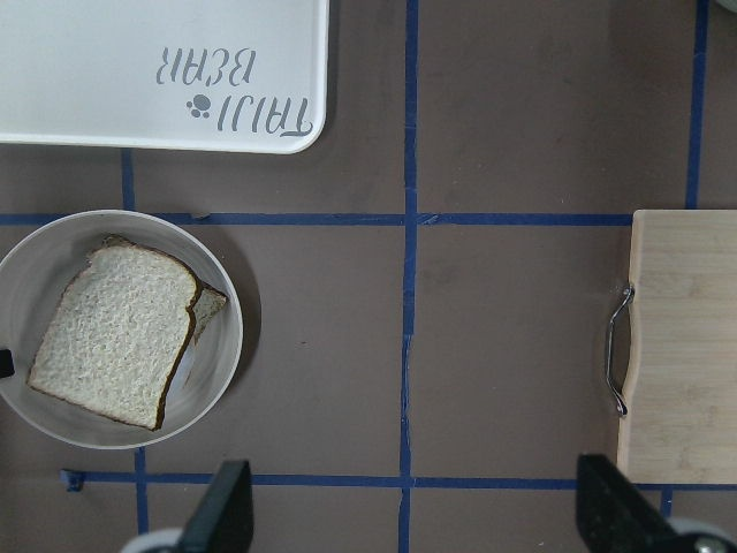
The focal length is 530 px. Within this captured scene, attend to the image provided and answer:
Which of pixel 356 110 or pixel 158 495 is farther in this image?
pixel 158 495

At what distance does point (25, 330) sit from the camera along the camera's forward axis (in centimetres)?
47.7

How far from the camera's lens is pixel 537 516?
48.7 centimetres

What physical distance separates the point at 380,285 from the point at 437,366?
0.291 ft

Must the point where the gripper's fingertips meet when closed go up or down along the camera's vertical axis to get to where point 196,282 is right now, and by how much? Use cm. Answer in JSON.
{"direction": "up", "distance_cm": 5.2}

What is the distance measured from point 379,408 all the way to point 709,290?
0.976 feet

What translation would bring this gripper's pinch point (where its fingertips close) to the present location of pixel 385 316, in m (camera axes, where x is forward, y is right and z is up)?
(0.310, -0.002, 0.022)

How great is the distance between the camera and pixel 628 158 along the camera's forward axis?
44.8 centimetres

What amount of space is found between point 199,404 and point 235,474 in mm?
354

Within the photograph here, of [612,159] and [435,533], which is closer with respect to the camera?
[612,159]

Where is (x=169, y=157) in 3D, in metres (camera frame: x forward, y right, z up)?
(0.458, -0.177, 0.100)

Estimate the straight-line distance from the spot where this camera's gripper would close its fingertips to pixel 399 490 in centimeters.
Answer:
35.7

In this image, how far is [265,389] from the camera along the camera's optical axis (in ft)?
1.570

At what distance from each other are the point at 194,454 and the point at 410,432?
0.199 meters

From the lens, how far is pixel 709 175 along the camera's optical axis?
448 millimetres

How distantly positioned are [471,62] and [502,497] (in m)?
0.384

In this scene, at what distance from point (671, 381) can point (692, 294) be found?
7.6cm

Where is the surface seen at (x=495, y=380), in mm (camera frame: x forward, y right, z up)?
(473, 107, -96)

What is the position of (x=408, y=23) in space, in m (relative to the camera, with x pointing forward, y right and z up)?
(0.440, 0.027, 0.206)

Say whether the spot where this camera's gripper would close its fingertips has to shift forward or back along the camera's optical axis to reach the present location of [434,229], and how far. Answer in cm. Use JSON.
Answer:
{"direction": "forward", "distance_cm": 30.0}

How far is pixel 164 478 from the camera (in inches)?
19.31

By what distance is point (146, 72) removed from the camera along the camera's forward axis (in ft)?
1.471

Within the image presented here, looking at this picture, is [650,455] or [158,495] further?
[158,495]

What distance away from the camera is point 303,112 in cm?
44.9

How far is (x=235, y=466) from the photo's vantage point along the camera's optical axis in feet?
0.459
